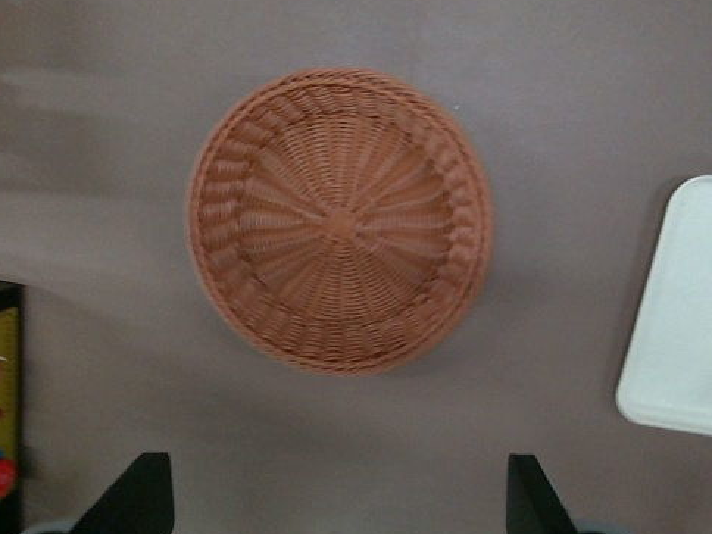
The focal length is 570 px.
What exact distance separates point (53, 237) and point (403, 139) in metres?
0.397

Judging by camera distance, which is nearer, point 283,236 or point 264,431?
point 283,236

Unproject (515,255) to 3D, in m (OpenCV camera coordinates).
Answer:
(0.165, -0.012, 0.580)

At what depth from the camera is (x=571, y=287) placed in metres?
0.579

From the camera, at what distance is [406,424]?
63.3cm

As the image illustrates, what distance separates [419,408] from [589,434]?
0.617ft

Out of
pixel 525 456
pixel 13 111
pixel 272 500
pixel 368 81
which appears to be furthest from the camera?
pixel 272 500

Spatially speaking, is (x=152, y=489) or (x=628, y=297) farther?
(x=628, y=297)

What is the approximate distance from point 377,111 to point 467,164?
101 mm

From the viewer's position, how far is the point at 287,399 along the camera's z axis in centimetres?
64.5

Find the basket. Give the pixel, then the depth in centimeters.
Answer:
(340,221), 58.7 centimeters

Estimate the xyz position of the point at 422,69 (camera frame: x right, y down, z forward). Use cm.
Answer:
(6.6, -19.2, 55.6)

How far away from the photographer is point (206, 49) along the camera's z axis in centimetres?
58.0

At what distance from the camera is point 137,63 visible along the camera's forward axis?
0.592 metres

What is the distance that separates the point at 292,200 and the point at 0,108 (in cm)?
32.3

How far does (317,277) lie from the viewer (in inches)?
23.59

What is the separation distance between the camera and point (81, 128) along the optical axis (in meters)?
0.612

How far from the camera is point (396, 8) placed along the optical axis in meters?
0.548
